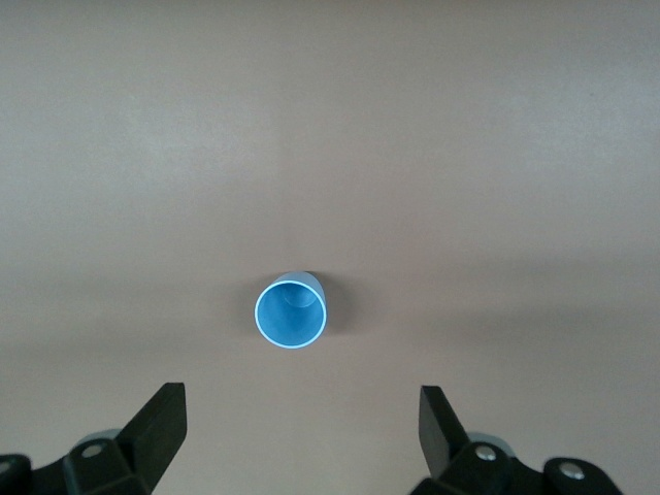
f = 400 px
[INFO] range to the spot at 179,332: 22.0 inches
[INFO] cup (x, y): 293,312
